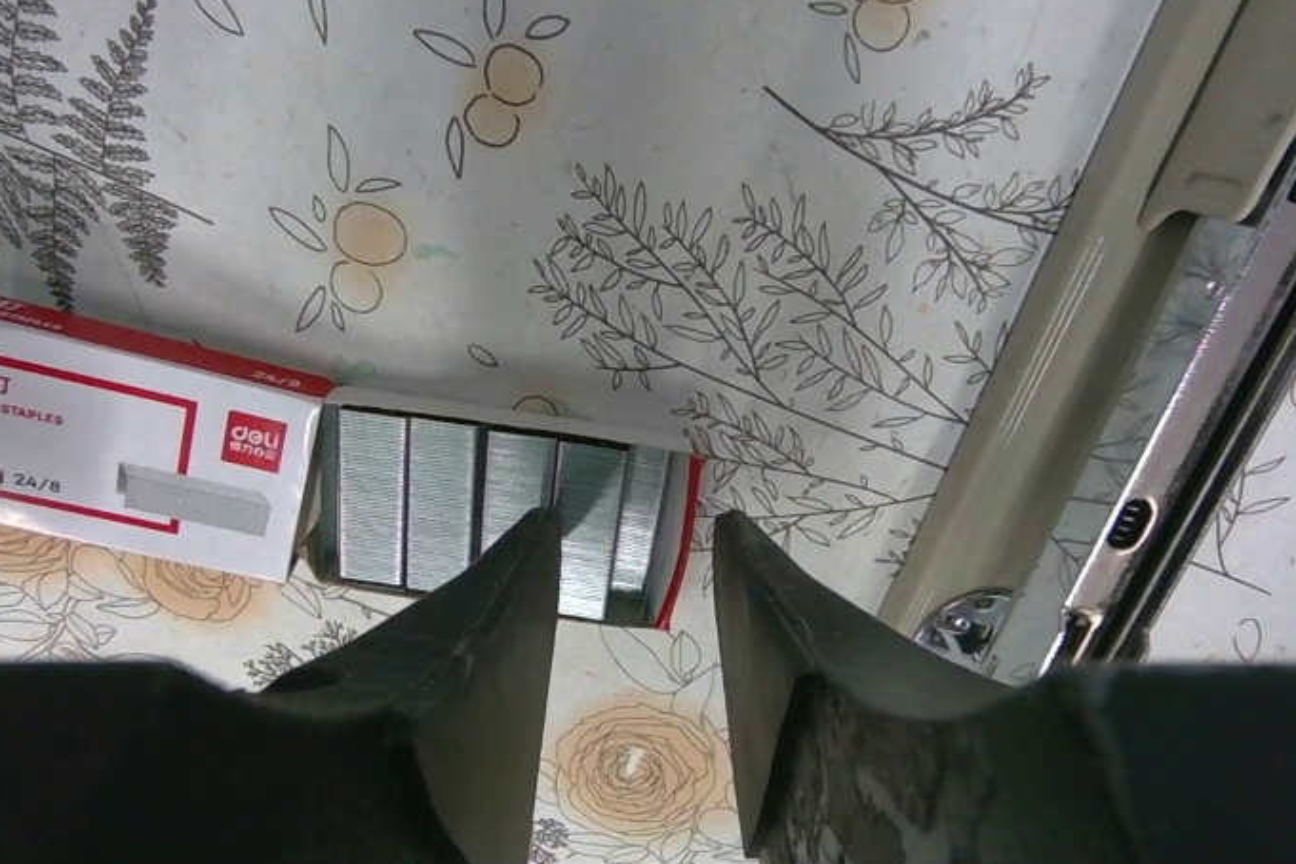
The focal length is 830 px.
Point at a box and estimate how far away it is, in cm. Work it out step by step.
Pixel: (69, 427)
Edge pixels: (63, 535), (111, 323)
Size in the image = √((111 - 63)² + (535 - 323)²) = 217 px
True size ≈ 4.0 cm
Depth = focal length × true size / size in the image = 830 × 4.0 / 217 = 15.3 cm
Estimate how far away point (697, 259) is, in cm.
14.1
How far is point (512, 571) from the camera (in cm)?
10.9
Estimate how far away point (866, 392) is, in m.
0.149
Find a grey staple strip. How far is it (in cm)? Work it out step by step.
Pixel: (208, 503)
Edge pixels: (118, 483), (269, 516)
Size in the image = √((269 - 118)² + (516 - 483)²) = 155 px
True size ≈ 2.6 cm
Depth = focal length × true size / size in the image = 830 × 2.6 / 155 = 13.9 cm
